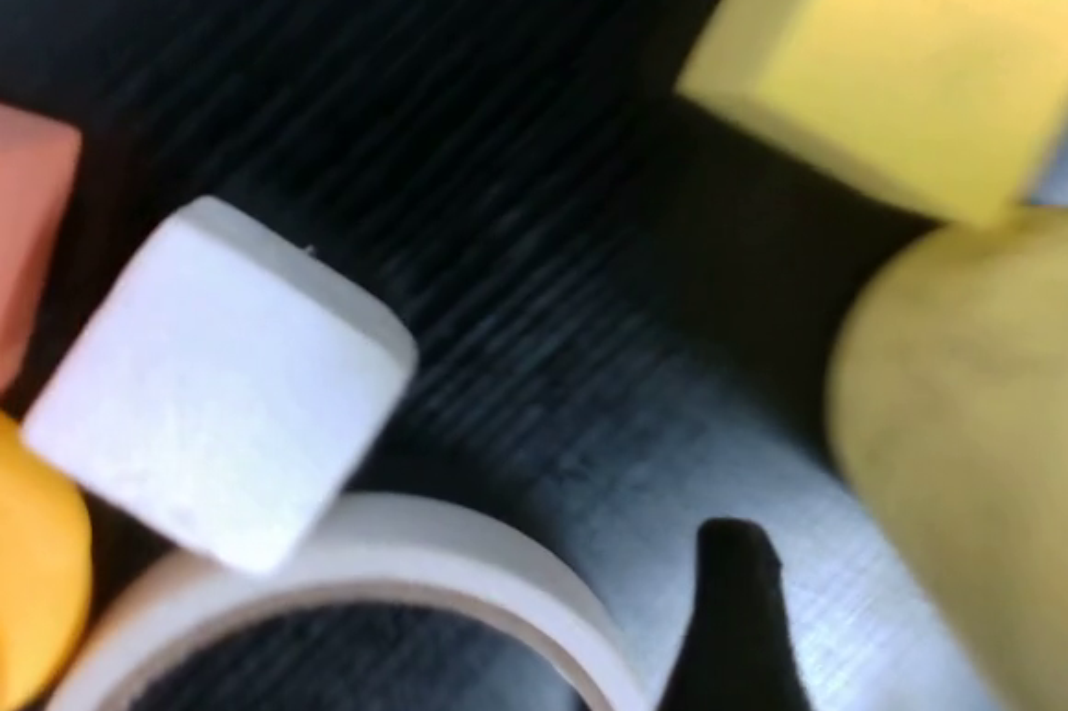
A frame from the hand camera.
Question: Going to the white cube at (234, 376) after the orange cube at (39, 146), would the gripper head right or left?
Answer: right

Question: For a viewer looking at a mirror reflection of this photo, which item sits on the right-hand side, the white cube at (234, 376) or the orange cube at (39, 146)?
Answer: the orange cube

